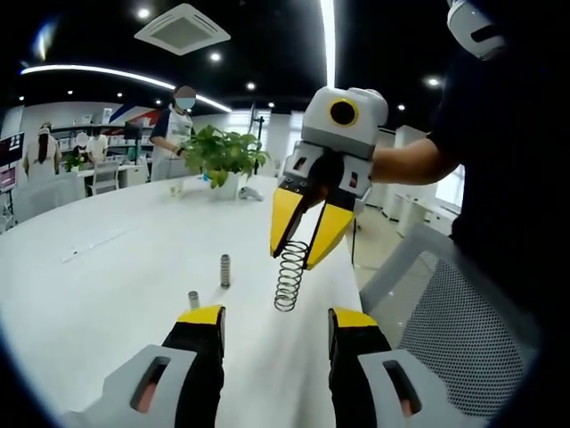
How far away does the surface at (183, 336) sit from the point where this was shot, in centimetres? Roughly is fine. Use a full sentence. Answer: The distance from the camera to the surface at (183, 336) is 7 cm.
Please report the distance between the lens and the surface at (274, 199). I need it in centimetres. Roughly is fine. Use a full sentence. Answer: From where the picture was taken, the surface at (274, 199) is about 13 cm away.
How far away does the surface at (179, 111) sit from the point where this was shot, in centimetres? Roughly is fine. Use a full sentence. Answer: In this image, the depth of the surface at (179, 111) is roughly 121 cm.
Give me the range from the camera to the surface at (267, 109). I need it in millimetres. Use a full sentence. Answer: The distance from the camera to the surface at (267, 109) is 4480 mm.
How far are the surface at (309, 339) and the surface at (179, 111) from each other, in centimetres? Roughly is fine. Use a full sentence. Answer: The surface at (309, 339) and the surface at (179, 111) sit about 171 cm from each other.
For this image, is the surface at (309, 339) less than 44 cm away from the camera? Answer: yes
